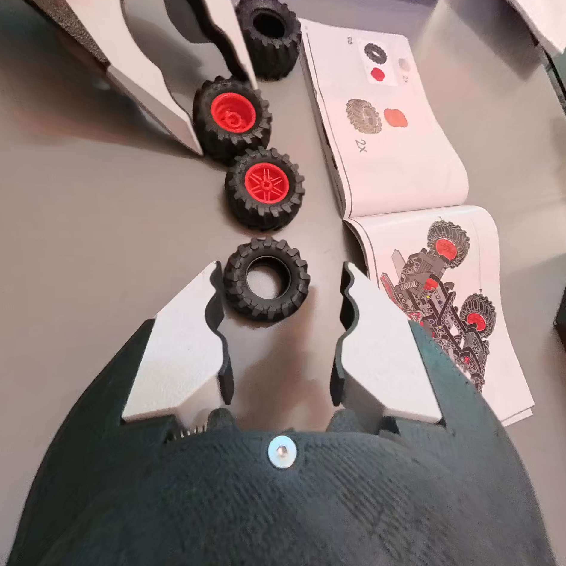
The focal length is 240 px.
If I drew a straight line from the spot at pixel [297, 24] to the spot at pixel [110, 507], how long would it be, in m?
Approximately 0.297 m.
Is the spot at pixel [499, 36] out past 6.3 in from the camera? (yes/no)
Yes.
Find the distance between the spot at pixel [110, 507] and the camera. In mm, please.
Somewhere near 42 mm.
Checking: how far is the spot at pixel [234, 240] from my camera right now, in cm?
Depth: 17.7 cm.
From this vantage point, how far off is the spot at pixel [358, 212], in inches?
The camera is 7.8 in from the spot at pixel [358, 212].
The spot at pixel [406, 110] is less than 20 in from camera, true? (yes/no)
Yes.
